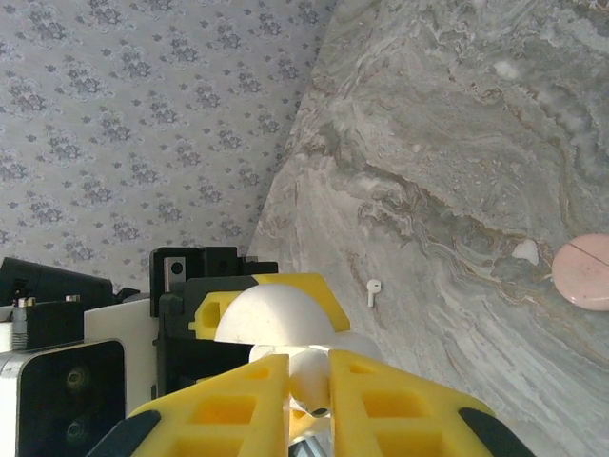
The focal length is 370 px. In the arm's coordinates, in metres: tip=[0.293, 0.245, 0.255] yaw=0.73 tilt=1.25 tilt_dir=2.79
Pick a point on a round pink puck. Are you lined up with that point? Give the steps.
Round pink puck: at (582, 272)
Where the gripper would land, going straight down: (311, 369)
Offset right in the image ≈ 0.002 m
Offset up in the image ≈ 0.080 m
Image right, in the arm's axes = (cos(yaw), sin(yaw)) = (cos(0.73), sin(0.73)) = (0.745, 0.667)
Image up, in the arm's axes = (-sin(yaw), cos(yaw)) = (-0.667, 0.745)
Move = offset right × image right + offset up × image up = 0.002 × (0.745, 0.667) + 0.080 × (-0.667, 0.745) = (-0.052, 0.061) m
Goal = tip + move = (0.293, 0.245) + (-0.052, 0.061) = (0.241, 0.306) m
Length of the move = √((-0.052)² + 0.061²) = 0.080 m
Lined up (within 0.02 m)? 0.080 ≥ 0.02, so no
